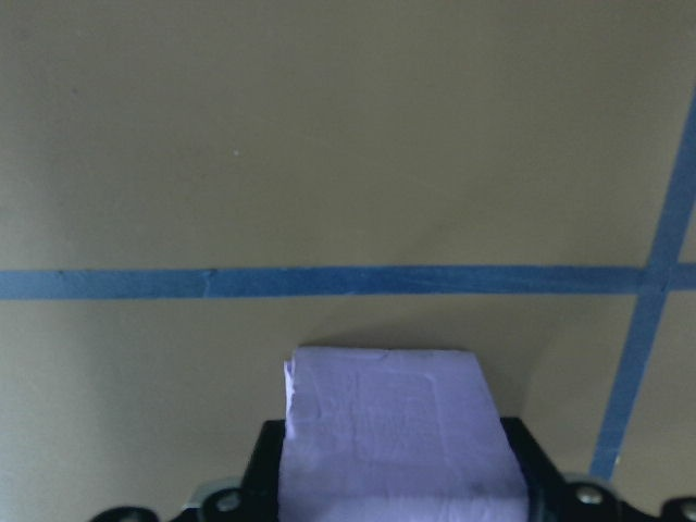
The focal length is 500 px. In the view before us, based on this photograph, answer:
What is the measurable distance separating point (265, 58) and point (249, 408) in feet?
0.381

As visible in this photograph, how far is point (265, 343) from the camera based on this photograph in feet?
0.549

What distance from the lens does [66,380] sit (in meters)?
0.170

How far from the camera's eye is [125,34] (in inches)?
5.09

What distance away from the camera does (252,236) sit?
0.152 metres

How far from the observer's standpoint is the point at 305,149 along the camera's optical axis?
143 millimetres

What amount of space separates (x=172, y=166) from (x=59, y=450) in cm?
11.8

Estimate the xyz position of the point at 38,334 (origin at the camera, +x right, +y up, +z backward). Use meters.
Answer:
(-0.103, -0.025, -0.163)

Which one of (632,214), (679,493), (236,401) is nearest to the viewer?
(632,214)

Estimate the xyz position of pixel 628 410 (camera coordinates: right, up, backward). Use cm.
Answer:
(10.0, -5.6, -18.4)

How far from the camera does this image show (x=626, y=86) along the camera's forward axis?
0.139m

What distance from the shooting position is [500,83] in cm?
13.7

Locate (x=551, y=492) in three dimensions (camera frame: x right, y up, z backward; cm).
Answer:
(4.4, -5.3, -11.3)

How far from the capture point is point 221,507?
105mm

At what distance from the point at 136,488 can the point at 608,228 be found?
0.630 feet

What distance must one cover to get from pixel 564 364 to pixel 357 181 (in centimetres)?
9.8

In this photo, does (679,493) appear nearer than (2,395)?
No

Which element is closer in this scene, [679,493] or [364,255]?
[364,255]

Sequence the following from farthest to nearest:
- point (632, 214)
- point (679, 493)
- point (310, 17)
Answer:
1. point (679, 493)
2. point (632, 214)
3. point (310, 17)

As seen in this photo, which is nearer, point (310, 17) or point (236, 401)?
point (310, 17)

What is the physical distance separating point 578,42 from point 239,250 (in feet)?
0.366

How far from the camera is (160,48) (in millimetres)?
131

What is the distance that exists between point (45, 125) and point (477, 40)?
12.0cm
